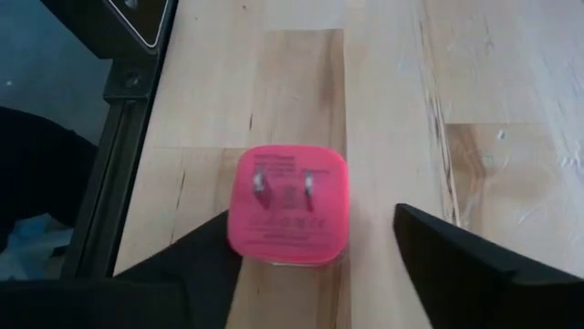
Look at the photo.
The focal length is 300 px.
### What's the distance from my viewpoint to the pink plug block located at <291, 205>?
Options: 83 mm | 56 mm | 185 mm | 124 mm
83 mm

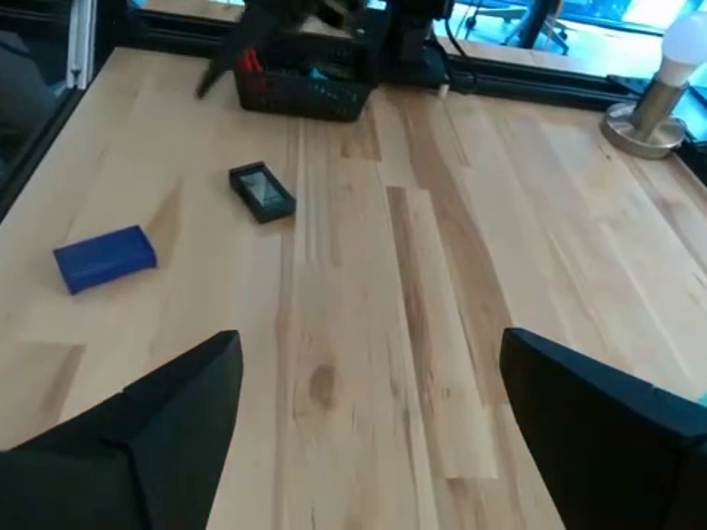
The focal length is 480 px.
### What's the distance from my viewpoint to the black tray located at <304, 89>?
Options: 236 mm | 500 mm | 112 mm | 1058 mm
500 mm

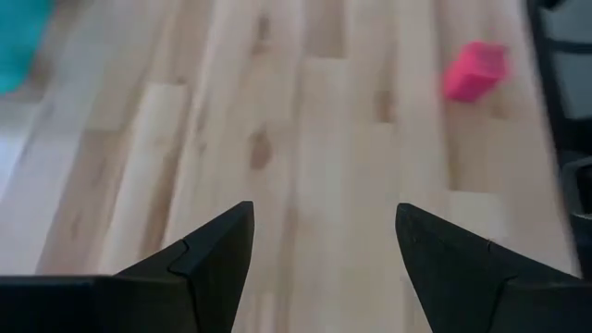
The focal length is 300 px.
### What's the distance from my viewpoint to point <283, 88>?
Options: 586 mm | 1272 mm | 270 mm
270 mm

